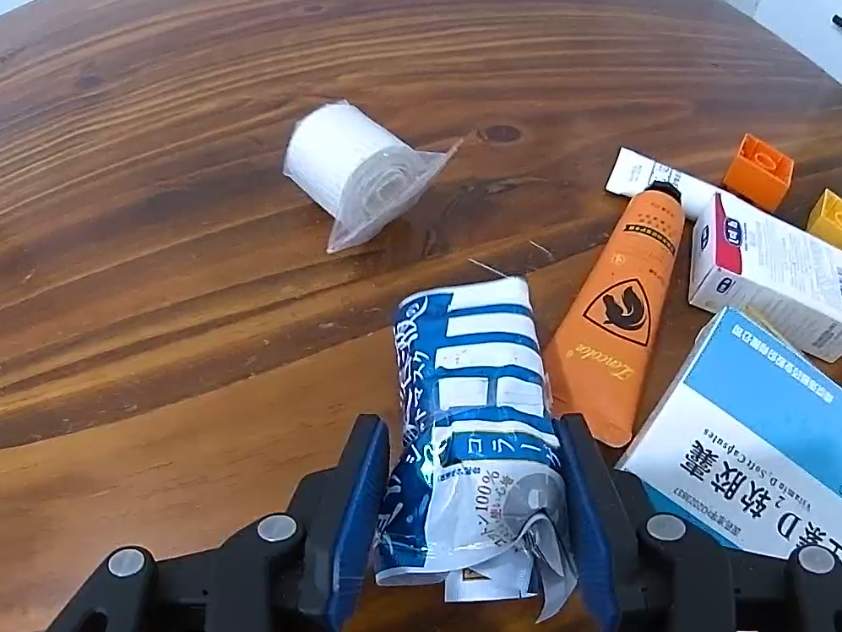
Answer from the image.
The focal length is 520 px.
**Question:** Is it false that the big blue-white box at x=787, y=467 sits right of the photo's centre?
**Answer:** no

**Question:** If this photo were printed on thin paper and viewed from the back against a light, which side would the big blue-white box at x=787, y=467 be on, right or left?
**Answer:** left

